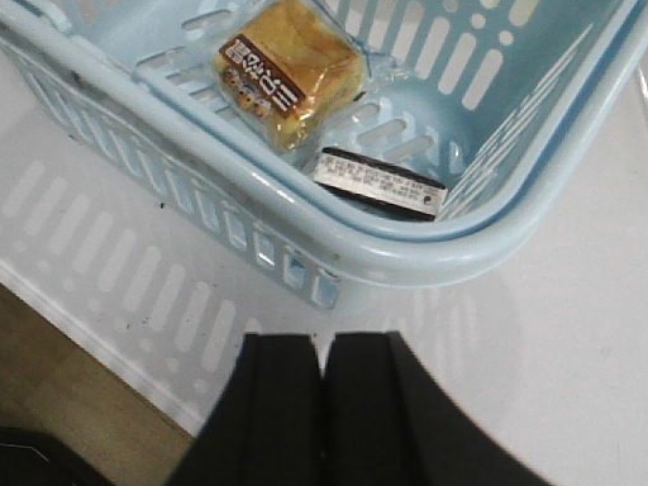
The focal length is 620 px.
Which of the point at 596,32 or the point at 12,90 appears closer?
the point at 596,32

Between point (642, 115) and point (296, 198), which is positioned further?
point (642, 115)

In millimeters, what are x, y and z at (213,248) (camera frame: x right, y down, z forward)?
(-69, 3, 385)

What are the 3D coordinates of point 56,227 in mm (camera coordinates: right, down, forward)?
(-164, -10, 380)

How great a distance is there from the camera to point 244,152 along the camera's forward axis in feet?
0.674

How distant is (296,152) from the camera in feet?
1.313

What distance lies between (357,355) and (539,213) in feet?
0.399

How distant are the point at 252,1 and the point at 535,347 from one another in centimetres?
30.7

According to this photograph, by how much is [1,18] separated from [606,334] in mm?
364

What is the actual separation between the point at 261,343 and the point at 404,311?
283 millimetres

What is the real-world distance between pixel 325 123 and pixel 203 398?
183 mm

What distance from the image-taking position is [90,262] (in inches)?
14.75

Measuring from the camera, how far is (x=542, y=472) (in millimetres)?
359

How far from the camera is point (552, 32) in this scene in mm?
326

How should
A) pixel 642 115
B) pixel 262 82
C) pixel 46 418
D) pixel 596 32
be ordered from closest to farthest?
pixel 596 32 < pixel 262 82 < pixel 642 115 < pixel 46 418

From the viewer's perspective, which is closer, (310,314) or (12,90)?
(310,314)

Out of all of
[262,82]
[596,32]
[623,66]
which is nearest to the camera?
[623,66]

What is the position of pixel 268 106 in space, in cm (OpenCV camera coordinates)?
(-3.3, -8.1, 36.8)

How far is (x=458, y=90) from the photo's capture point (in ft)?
1.335

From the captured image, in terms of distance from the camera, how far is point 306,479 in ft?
0.249

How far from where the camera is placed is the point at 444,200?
0.364 m

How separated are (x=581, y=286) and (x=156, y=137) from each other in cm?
30.0

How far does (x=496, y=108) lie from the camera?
1.273ft
